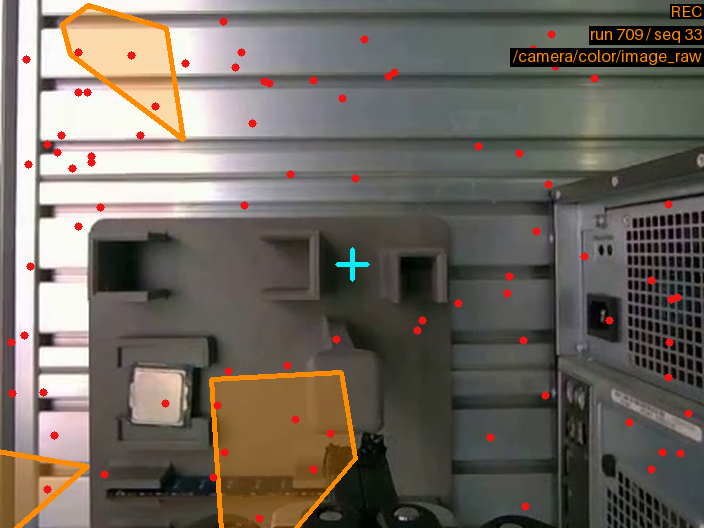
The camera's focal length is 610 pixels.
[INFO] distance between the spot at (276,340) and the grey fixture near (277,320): 1.2 cm.
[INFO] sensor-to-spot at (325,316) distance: 36.8 cm.
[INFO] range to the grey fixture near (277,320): 36.7 cm.
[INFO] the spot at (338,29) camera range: 37.3 cm.
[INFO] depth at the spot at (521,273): 38.2 cm.
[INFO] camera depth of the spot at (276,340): 36.7 cm.
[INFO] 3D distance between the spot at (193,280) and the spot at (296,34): 16.6 cm.
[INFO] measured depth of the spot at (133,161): 36.8 cm.
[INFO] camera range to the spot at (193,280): 36.4 cm.
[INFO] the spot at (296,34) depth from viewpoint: 37.1 cm.
